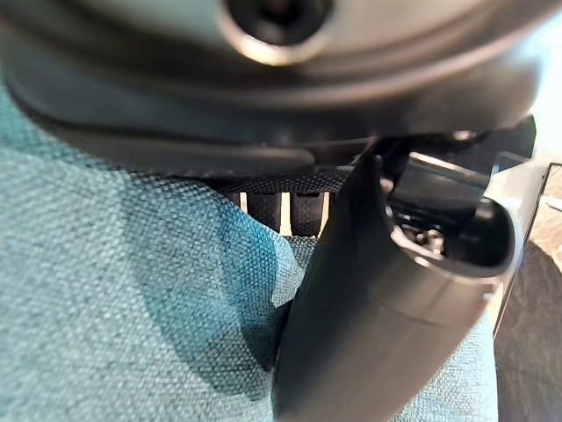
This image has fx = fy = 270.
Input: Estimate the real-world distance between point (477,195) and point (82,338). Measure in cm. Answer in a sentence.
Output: The straight-line distance between point (477,195) and point (82,338) is 11.8 cm.
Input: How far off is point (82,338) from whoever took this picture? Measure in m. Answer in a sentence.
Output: Point (82,338) sits 0.075 m from the camera.
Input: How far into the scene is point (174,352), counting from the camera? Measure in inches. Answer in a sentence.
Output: Point (174,352) appears at a camera distance of 3.4 in.
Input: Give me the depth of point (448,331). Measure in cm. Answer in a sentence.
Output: The z-distance from the camera to point (448,331) is 7.7 cm.
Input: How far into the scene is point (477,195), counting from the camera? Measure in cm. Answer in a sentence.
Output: The z-distance from the camera to point (477,195) is 7.5 cm.
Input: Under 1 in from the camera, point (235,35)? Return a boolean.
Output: False
